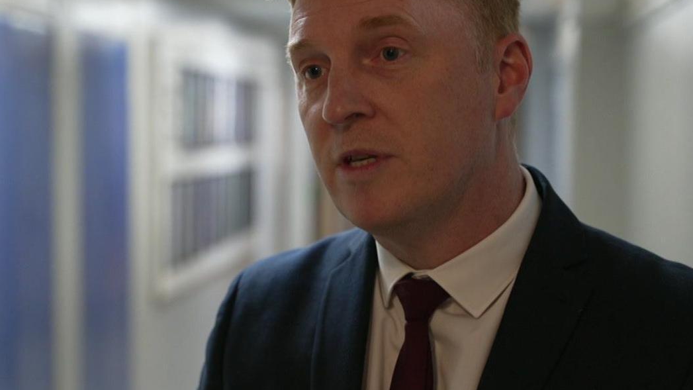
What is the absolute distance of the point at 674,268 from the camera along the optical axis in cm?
117

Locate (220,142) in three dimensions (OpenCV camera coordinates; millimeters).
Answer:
(-857, -361, 6678)

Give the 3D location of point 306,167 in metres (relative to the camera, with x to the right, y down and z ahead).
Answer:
(-0.39, -0.27, 9.61)

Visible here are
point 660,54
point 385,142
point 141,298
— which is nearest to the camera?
point 385,142

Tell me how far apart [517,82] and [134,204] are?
3811 mm

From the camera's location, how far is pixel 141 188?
4.92 m

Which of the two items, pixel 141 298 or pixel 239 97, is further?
pixel 239 97

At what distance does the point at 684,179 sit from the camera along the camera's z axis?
2898mm

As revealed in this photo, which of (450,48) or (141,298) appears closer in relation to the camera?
(450,48)

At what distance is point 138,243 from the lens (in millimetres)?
4895

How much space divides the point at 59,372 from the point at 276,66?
5.09 meters

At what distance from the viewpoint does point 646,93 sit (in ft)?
11.8

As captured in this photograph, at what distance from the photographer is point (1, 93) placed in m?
3.37

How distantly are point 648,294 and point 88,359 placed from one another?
11.6ft

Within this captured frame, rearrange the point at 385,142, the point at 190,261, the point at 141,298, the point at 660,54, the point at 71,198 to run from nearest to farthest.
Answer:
the point at 385,142, the point at 660,54, the point at 71,198, the point at 141,298, the point at 190,261

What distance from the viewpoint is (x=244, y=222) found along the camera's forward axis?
7.53m

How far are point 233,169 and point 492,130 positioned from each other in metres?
5.99

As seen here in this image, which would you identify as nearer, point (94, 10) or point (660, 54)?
point (660, 54)

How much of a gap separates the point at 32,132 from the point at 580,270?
2.89 m

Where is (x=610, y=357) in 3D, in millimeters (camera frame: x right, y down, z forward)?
(292, 180, 1104)

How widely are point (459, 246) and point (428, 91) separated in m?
0.21

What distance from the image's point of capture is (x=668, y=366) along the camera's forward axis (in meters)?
1.07

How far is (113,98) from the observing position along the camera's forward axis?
4.52m
